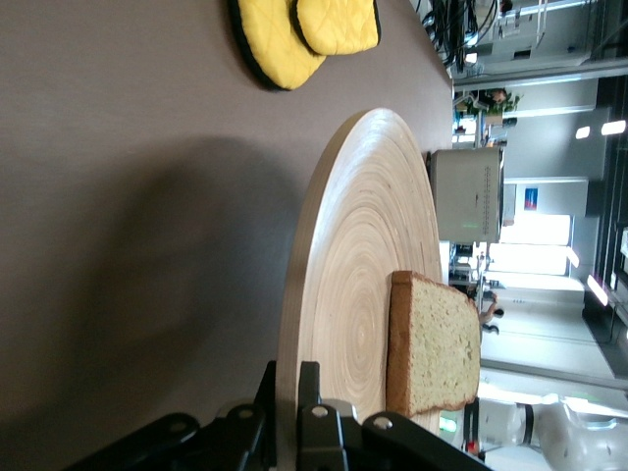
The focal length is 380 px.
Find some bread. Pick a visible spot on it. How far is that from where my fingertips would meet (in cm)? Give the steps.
Where the fingertips would meet: at (293, 383), depth ~ 16.4 cm
Bread: at (437, 343), depth ~ 33.0 cm
Forward = object depth - fingertip depth = 33.0 - 16.4 = 16.6 cm
Right of the fingertips ~ 11.5 cm
Down from the fingertips ~ 2.9 cm
Straight-line distance = sqrt(forward**2 + right**2 + down**2) = sqrt(16.6**2 + 11.5**2 + 2.9**2) = 20.4 cm
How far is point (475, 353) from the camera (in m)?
0.385
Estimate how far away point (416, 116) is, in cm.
82.8
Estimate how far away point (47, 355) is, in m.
0.145
